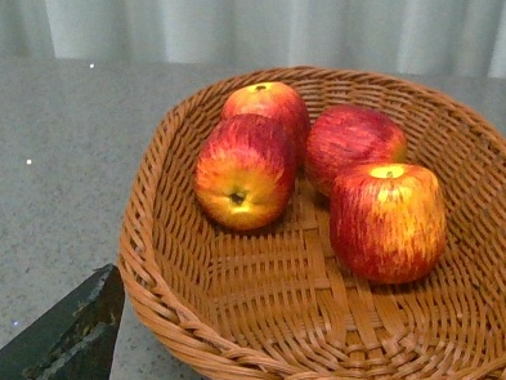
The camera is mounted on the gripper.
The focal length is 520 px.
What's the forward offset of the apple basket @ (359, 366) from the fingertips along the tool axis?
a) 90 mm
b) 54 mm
a) 90 mm

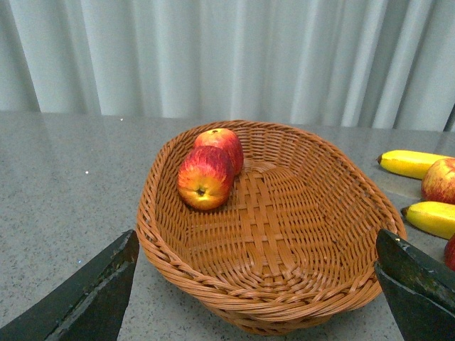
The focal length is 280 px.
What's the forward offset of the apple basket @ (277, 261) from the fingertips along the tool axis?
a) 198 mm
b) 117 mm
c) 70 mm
b) 117 mm

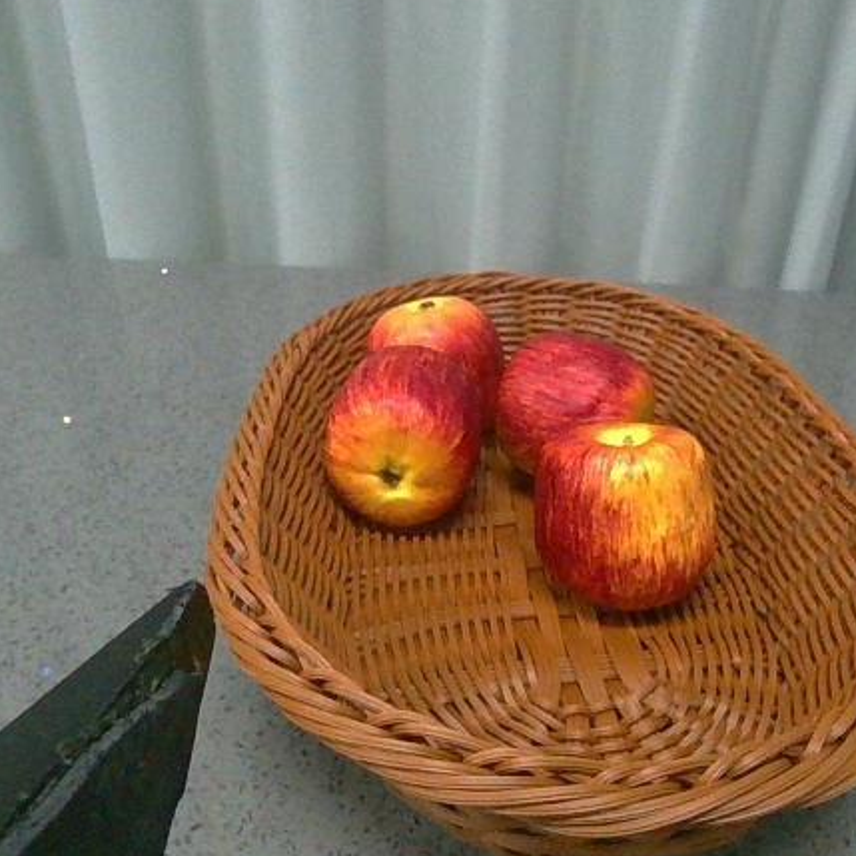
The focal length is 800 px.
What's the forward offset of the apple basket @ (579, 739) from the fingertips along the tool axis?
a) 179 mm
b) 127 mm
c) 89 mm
c) 89 mm

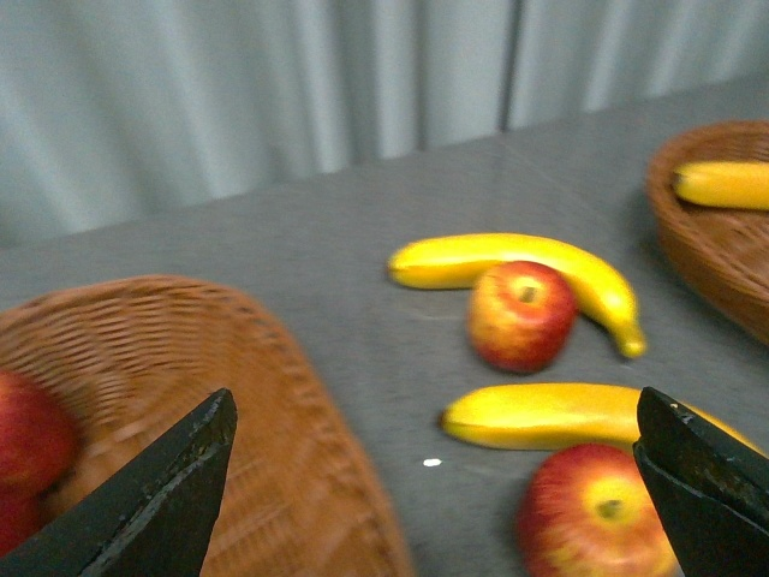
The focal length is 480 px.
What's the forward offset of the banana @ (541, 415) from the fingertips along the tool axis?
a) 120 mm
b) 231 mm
a) 120 mm

